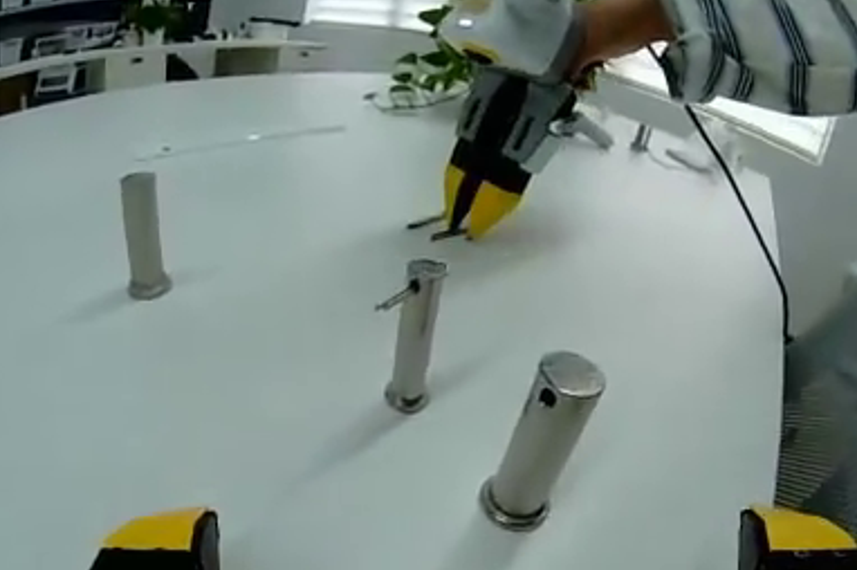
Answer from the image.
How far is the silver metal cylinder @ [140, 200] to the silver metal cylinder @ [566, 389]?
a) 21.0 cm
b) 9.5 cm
a
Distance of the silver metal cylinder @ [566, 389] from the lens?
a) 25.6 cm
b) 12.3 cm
b
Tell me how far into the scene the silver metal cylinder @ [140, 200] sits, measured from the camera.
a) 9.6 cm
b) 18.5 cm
b
